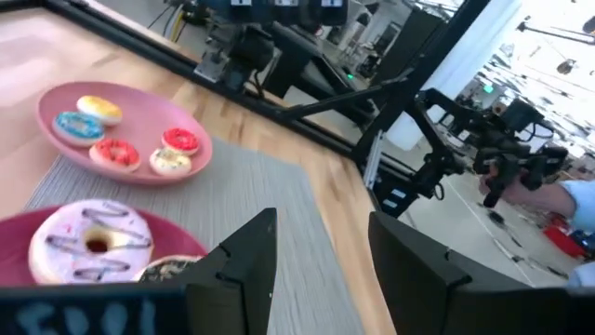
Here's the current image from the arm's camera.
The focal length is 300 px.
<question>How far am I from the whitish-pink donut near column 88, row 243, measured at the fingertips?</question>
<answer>21.3 cm</answer>
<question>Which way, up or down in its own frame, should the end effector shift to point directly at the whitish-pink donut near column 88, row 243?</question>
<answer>down</answer>
